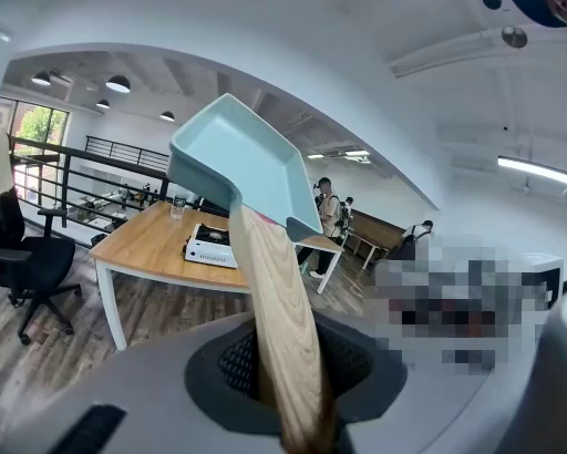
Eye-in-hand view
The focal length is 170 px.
Need to know if the point at (367, 253) is further from the camera than the point at (294, 199).
yes
For the point at (168, 245) and the point at (344, 346), how much farther from the camera is the first? Round it. Reply in plain English.
Around 69cm deeper.
Let me know whether the point at (351, 354) is farther from the camera than 3cm.
yes
How far away from the viewer does the point at (313, 244) sit? Round it. Reply in plain English.
Looks like 193cm.
How far back from the lens is the point at (354, 274)? Round it. Reply in plain English.
Its depth is about 347cm.
